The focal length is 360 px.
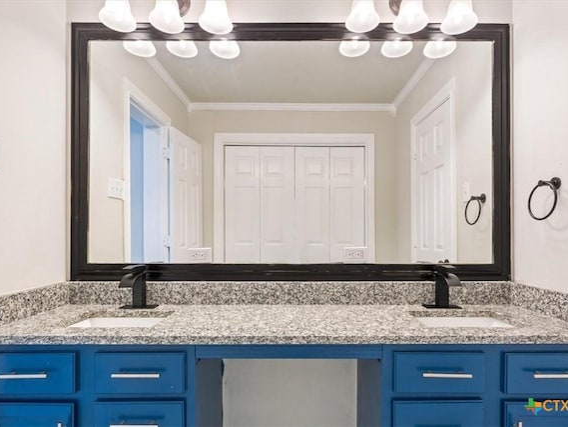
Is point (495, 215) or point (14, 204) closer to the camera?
point (14, 204)

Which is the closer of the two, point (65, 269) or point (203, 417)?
point (203, 417)

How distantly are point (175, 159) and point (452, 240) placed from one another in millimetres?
1430

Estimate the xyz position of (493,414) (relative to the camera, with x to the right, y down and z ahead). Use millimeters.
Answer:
(707, 676, 1203)

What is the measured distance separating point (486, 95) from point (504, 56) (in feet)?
0.65

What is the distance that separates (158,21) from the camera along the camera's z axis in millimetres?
1606

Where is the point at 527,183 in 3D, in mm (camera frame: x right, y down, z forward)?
(1086, -134, 1588)

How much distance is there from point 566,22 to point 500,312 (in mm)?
1178

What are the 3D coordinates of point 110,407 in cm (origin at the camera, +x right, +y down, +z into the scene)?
(-58, 65, 121)

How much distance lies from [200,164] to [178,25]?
0.63 m

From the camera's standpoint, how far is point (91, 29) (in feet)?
5.74

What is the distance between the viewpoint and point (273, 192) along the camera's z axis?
179cm

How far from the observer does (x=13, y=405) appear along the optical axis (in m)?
1.22

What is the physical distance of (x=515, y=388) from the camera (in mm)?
1196

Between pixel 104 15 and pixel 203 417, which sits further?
pixel 104 15

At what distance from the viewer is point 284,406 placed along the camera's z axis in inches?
73.9

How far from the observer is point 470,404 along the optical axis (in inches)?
47.0

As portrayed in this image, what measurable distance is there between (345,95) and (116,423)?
1.66 m

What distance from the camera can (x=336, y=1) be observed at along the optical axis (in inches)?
68.1

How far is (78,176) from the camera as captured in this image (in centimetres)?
174

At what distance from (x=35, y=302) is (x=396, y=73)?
1924mm
